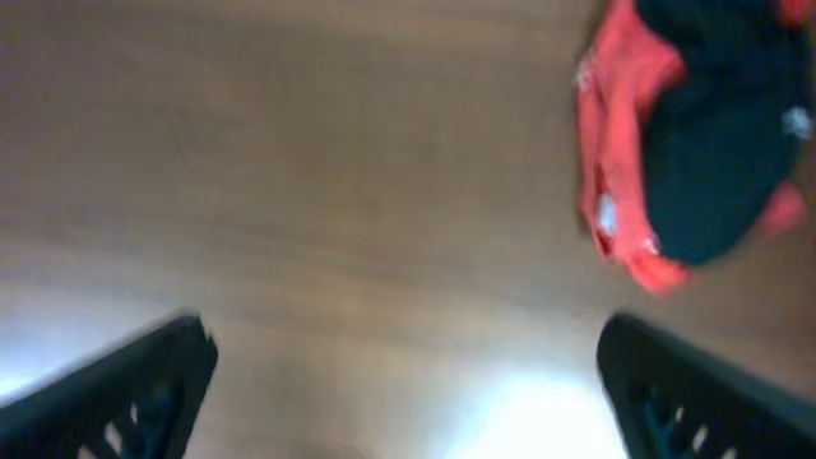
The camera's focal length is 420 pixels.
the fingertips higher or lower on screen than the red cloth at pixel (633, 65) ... Lower.
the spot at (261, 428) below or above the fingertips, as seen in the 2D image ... Below.
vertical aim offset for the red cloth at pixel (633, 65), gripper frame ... Up: 5 cm.
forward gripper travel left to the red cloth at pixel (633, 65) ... 37 cm.
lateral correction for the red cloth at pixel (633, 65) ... Right.
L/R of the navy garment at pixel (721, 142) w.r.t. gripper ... Right.
